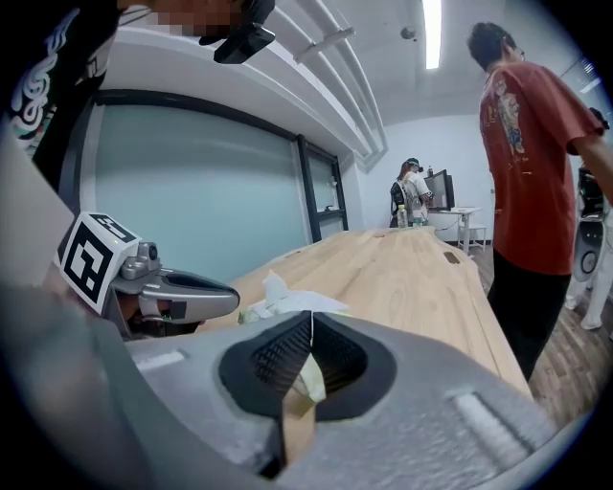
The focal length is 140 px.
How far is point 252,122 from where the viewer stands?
915mm

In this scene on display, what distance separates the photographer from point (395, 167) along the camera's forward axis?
2435mm

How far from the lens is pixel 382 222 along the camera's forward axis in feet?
9.31

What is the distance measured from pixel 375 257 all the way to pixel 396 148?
3.01 m

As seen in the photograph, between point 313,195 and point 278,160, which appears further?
point 313,195

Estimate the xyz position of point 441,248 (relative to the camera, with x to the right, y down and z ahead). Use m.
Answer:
(0.505, 0.027, 0.444)

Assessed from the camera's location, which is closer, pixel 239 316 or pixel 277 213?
pixel 239 316

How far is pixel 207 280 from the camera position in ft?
0.56

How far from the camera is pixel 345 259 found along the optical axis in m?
0.54

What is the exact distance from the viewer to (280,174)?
122.9 cm

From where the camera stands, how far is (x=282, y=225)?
4.107ft

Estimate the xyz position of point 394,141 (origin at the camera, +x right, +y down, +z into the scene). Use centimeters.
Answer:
(168.1, -199.4, 230.0)

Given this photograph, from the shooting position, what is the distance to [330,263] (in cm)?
53.2

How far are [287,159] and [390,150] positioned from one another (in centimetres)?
234.9

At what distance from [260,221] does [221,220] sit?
0.977 ft

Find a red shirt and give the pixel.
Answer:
(531, 134)

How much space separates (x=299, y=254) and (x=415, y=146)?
122.43 inches

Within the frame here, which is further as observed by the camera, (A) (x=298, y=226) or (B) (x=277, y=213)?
(A) (x=298, y=226)
